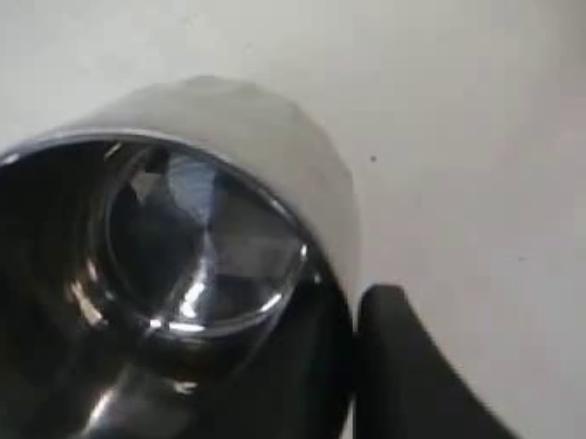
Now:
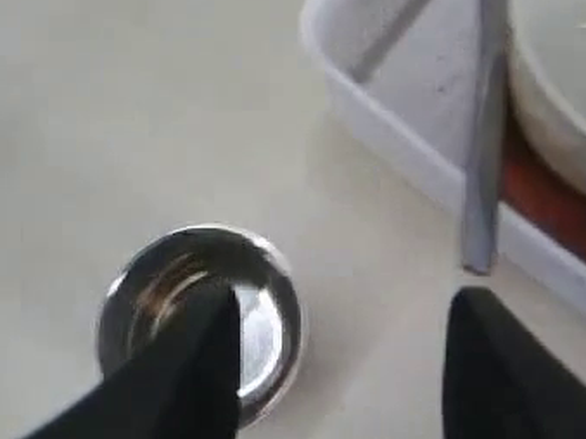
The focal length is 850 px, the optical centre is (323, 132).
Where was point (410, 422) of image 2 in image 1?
[455, 207]
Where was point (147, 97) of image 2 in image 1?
out of view
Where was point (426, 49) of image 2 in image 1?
out of view
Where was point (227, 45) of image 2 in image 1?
out of view
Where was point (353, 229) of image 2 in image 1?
out of view
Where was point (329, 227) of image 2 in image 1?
out of view
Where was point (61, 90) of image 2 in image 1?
out of view
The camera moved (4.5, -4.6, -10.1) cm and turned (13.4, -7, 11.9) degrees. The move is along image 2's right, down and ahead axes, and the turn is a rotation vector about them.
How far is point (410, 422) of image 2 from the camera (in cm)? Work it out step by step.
Match in image 1: (455, 207)
Lens distortion: small
Corrected for the turn = (455, 207) rotated by (-13.4, 7, -11.9) degrees = (608, 376)
Disparity in x = 608 - 410 = 198 px
Pixels from centre = 608 - 323 = 285 px
Depth = (focal length × move right - pixels from centre × move ahead) / disparity = (850 × 4.5 - 285 × (-10.1)) / 198 = (3825 - (-2878.5)) / 198 = 6703.5 / 198 = 33.9 cm
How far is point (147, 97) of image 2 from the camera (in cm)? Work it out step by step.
Match in image 1: out of view, so can't triangulate
Depth ≈ 37.8 cm
